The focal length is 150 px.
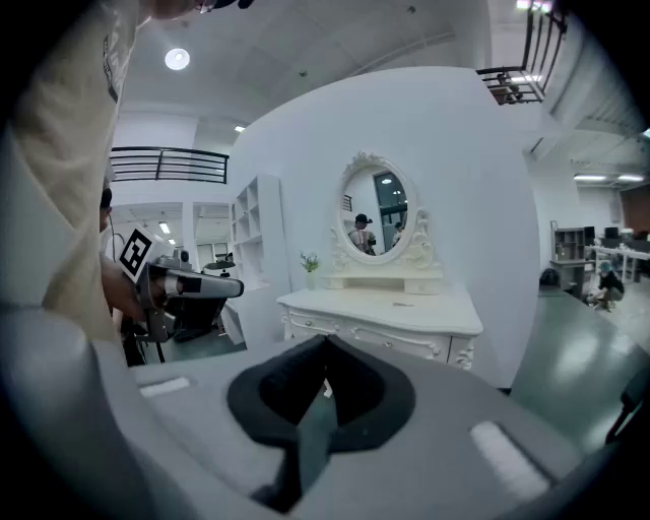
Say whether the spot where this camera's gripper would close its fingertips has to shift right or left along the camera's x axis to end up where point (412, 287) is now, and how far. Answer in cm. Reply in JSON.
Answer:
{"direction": "right", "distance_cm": 44.1}

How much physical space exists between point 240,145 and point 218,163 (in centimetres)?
88.4

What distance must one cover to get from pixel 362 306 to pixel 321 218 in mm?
816

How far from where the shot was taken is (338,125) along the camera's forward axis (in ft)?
3.288

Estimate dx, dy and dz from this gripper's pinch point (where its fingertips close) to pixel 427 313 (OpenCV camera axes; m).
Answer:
(0.385, 0.152, 0.391)

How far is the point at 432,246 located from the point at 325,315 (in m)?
0.665

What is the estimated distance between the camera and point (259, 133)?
73.34 inches

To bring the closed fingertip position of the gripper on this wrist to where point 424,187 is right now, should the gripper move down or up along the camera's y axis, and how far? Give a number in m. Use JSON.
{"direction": "up", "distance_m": 0.449}

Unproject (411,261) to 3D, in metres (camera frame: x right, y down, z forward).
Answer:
(0.483, 0.015, 0.800)

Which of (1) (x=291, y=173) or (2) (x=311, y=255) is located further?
(1) (x=291, y=173)

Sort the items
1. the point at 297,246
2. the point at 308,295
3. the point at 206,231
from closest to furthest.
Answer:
the point at 308,295 → the point at 297,246 → the point at 206,231

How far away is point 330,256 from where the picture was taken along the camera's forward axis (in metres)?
1.204

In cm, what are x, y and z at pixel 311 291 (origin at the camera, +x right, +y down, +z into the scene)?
(-10.0, 22.2, 100.8)

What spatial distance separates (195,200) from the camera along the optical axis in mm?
2468

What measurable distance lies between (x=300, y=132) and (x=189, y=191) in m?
2.737

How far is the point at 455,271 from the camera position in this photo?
674mm

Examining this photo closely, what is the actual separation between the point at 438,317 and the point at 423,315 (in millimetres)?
55

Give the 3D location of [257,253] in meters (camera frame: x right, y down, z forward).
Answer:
(-0.883, -0.069, 1.872)

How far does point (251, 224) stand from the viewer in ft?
5.116

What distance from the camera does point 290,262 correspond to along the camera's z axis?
158.0cm

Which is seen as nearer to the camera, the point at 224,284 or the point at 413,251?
the point at 224,284

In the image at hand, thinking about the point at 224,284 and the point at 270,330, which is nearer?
the point at 224,284

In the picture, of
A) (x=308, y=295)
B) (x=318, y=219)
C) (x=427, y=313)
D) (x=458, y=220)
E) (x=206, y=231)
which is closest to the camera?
(x=427, y=313)

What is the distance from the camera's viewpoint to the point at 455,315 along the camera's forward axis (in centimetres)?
42.9

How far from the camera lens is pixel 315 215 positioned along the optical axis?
1279 millimetres

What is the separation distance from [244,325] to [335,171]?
1.547m

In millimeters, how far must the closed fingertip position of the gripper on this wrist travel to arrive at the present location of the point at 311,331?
788
